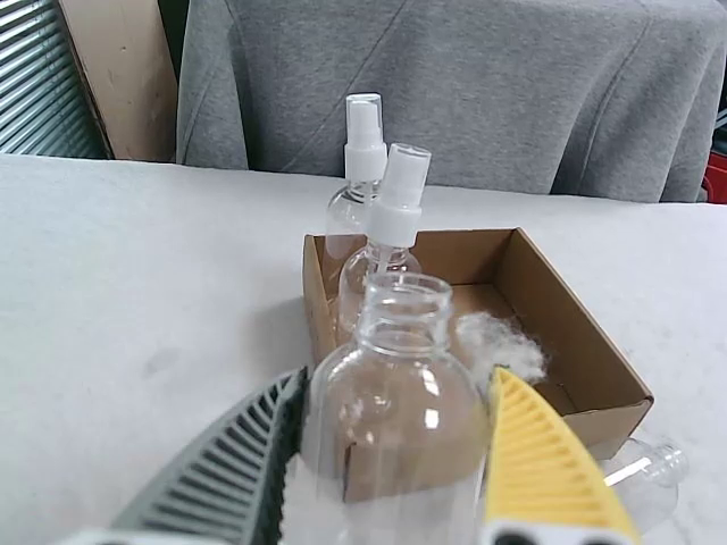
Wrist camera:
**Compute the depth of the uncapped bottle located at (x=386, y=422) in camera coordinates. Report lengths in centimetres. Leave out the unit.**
10.8

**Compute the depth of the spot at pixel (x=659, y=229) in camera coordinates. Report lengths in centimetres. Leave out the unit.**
48.7

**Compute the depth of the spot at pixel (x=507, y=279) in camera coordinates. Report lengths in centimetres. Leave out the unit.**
36.6

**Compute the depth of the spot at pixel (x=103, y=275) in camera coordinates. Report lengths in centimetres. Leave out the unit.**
35.8

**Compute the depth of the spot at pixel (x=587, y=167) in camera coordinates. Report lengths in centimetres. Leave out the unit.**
52.9

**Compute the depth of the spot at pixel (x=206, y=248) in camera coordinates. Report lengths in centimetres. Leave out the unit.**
39.4

